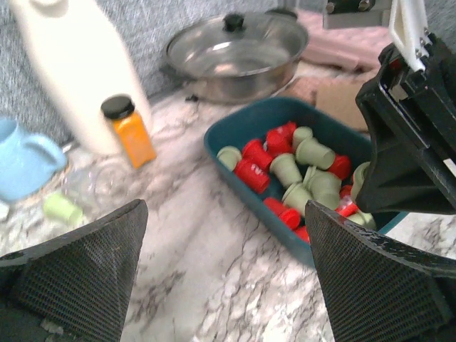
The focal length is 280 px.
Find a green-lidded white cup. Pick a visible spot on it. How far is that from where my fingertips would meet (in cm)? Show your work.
Where the fingertips would meet: pixel (216, 205), depth ~ 15.0 cm
Green-lidded white cup: pixel (283, 167), depth ~ 36.5 cm
Ahead = object depth - fingertip depth = 36.5 - 15.0 = 21.5 cm
Right of the fingertips ~ 8.0 cm
Down from the fingertips ~ -2.5 cm
Total distance = sqrt(ahead**2 + right**2 + down**2) = sqrt(21.5**2 + 8.0**2 + (-2.5)**2) = 23.1 cm
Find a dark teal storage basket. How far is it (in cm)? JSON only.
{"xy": [249, 124], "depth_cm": 42.3}
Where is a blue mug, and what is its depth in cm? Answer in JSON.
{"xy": [30, 157], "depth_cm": 39.5}
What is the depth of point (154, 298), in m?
0.300
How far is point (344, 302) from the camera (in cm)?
9.8
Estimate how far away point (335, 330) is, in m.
0.106
